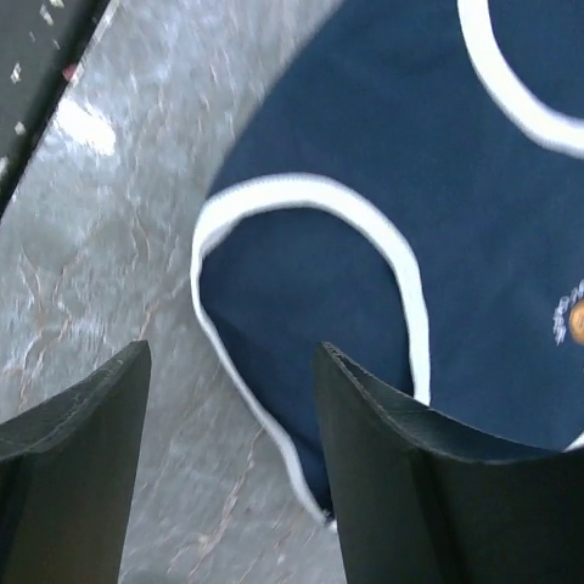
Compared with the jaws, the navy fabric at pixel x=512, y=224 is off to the right.
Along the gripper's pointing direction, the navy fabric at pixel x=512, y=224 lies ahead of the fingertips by 2.2 inches.
